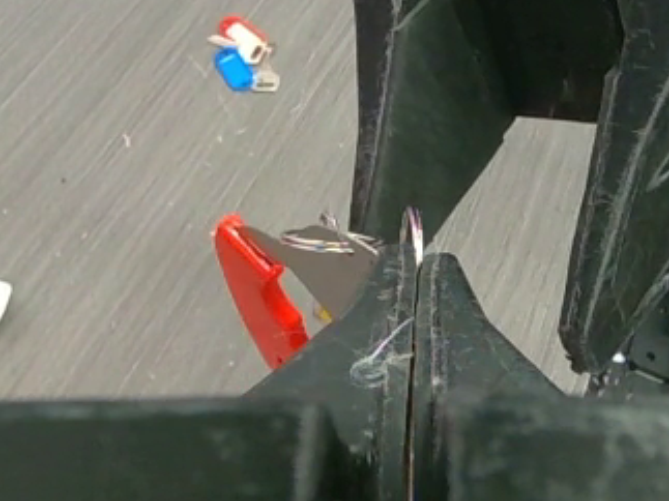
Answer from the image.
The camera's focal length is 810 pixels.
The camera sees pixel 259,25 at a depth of 716 mm.
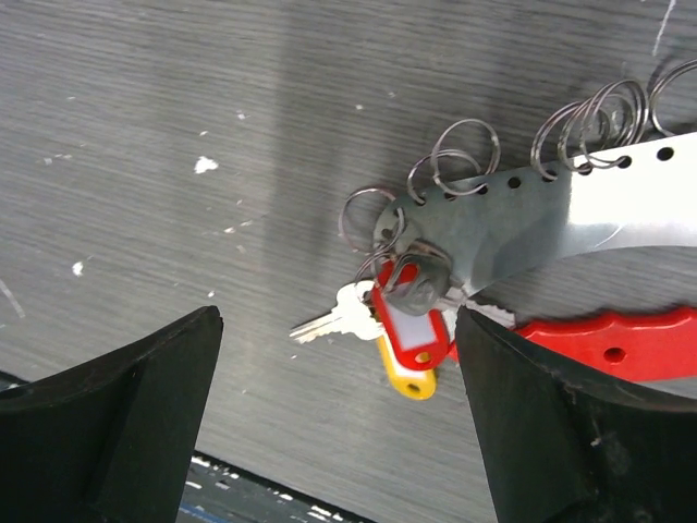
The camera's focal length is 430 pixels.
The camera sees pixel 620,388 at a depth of 77 mm.
